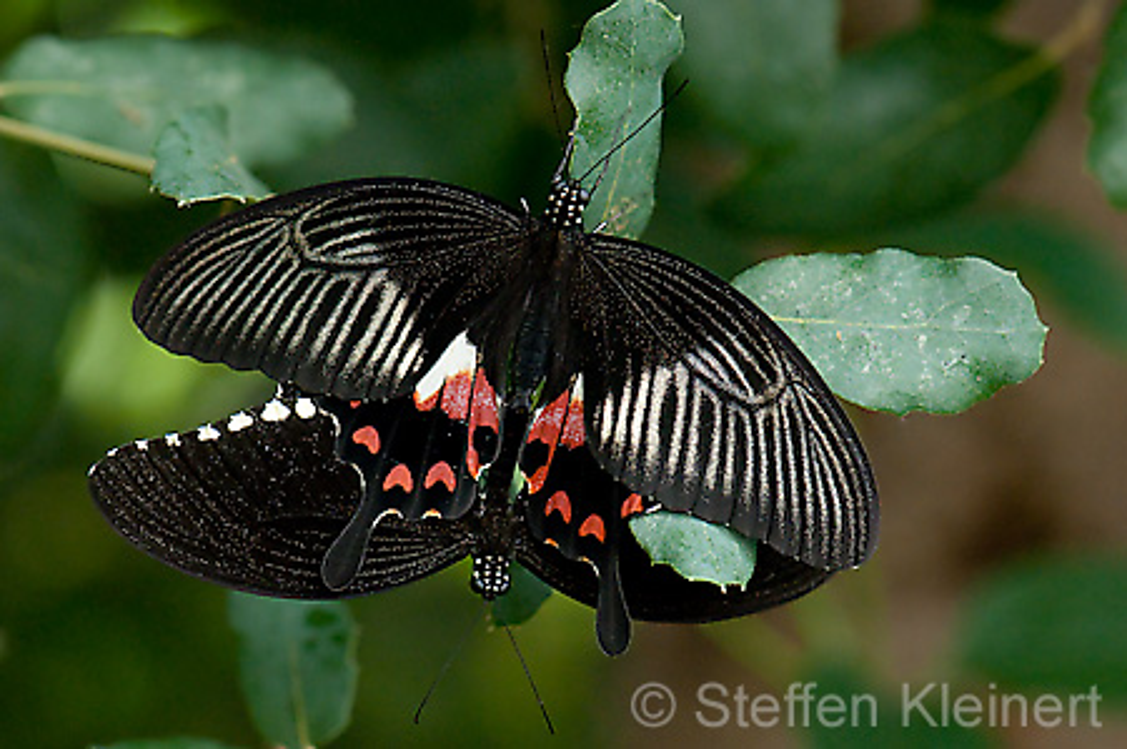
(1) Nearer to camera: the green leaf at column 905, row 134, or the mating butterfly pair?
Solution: the mating butterfly pair
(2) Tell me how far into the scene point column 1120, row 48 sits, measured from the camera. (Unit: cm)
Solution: 25.0 centimeters
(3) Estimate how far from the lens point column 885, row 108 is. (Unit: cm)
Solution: 28.3 centimeters
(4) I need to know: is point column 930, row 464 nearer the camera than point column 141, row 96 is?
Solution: no
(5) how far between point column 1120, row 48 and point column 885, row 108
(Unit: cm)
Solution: 4.1 centimeters
